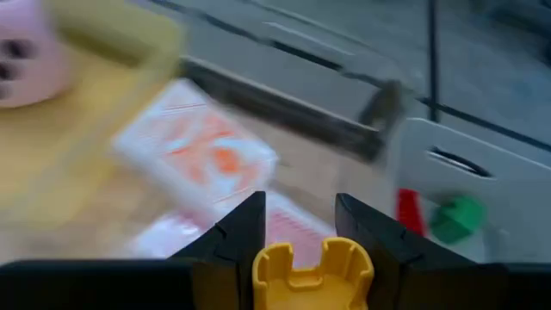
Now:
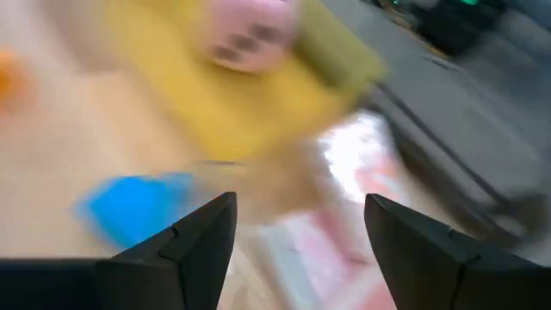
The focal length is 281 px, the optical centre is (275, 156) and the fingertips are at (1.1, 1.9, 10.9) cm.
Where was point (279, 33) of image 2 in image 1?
[31, 41]
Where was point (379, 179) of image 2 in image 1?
[222, 144]
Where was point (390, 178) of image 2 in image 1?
[239, 138]
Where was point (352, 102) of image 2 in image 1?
[171, 71]
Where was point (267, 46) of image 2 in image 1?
[29, 62]
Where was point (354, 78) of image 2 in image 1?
[164, 49]
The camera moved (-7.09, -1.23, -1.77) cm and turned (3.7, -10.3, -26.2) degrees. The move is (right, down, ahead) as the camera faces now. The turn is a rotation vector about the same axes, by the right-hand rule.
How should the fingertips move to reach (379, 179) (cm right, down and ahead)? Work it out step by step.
Match in image 1: (222, 144)
Lens distortion: small
With the camera's turn undone = (222, 144) rotated by (-3.7, 10.3, 26.2) degrees = (278, 151)
Shift in x = 278 - 379 = -101 px
Pixels from centre = 278 - 275 = 3 px
Depth = (focal length * move right - pixels from centre * move ahead) / shift = (281 * (-7.09) - 3 * (-1.77)) / (-101) = (-1992.29 - (-5.31)) / (-101) = -1986.98 / (-101) = 19.7 cm
Right of the camera = (x - centre x) * depth / focal length = (379 - 275) * 19.7 / 281 = 7.3 cm
Down from the camera = (y - centre y) * depth / focal length = (179 - 156) * 19.7 / 281 = 1.6 cm
From the fingertips = (right, down, depth) - fingertips = (7.3, 1.6, 19.7) - (1.1, 1.9, 10.9) = (6.2, -0.3, 8.8) cm
Is that point where the fingertips would close? no
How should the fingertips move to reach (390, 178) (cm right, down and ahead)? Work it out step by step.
Match in image 1: (239, 138)
Lens distortion: small
With the camera's turn undone = (239, 138) rotated by (-3.7, 10.3, 26.2) degrees = (296, 153)
Shift in x = 296 - 390 = -94 px
Pixels from centre = 296 - 275 = 21 px
Depth = (focal length * move right - pixels from centre * move ahead) / shift = (281 * (-7.09) - 21 * (-1.77)) / (-94) = (-1992.29 - (-37.17)) / (-94) = -1955.12 / (-94) = 20.8 cm
Right of the camera = (x - centre x) * depth / focal length = (390 - 275) * 20.8 / 281 = 8.5 cm
Down from the camera = (y - centre y) * depth / focal length = (178 - 156) * 20.8 / 281 = 1.6 cm
From the fingertips = (right, down, depth) - fingertips = (8.5, 1.6, 20.8) - (1.1, 1.9, 10.9) = (7.4, -0.3, 9.9) cm
Is that point where the fingertips would close? no
